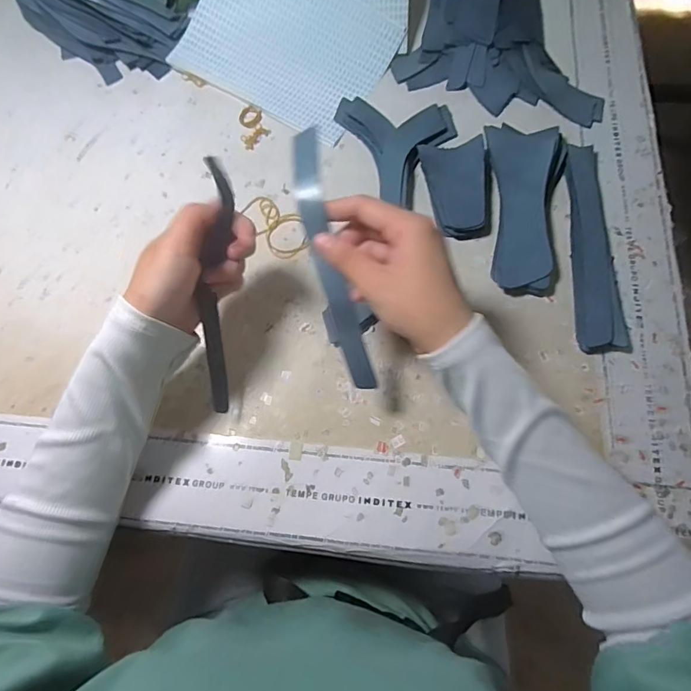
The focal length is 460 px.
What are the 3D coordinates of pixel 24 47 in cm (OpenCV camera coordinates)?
(-35.6, -32.9, 49.0)

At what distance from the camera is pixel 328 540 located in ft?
1.12

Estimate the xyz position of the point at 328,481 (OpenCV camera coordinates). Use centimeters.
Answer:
(-1.4, 10.4, 35.4)

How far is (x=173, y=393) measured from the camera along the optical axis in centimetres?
37.6

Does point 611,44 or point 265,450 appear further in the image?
point 611,44

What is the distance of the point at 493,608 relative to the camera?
0.52 meters

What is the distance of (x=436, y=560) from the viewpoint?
340 mm

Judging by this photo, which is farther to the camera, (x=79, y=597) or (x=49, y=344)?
(x=49, y=344)

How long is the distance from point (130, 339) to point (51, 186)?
0.879 feet

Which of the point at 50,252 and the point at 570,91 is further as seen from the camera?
the point at 570,91

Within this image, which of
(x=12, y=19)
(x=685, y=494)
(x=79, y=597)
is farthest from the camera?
(x=12, y=19)

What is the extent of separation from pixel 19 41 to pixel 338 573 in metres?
0.66

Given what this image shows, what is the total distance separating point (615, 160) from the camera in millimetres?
438

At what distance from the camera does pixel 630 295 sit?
0.40 metres

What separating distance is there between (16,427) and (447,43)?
0.54 metres

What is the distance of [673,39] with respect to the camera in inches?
70.95

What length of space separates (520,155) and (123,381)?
384 millimetres

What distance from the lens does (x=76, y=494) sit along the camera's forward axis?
0.29m

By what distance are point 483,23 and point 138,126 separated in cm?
36.6

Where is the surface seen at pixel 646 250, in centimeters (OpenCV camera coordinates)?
(25.8, -8.1, 40.7)

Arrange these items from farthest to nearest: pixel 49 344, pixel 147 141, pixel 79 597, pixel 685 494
pixel 147 141, pixel 49 344, pixel 685 494, pixel 79 597

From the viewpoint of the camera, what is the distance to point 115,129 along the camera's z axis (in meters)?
0.46

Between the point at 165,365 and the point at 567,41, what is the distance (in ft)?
1.68
